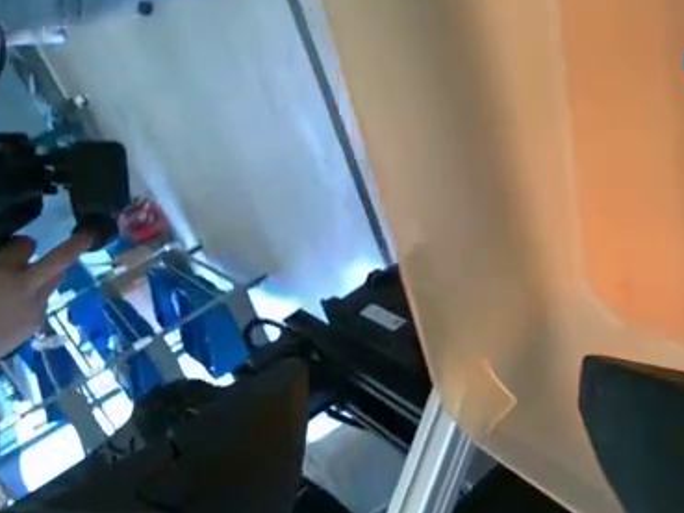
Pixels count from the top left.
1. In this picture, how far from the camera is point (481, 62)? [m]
0.199 metres.
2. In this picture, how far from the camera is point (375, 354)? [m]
0.427 metres.
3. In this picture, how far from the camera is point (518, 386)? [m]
0.227 metres.
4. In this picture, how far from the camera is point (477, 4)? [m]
0.191 metres.
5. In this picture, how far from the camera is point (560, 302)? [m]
0.223 metres.
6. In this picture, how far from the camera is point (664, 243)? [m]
0.172 metres.
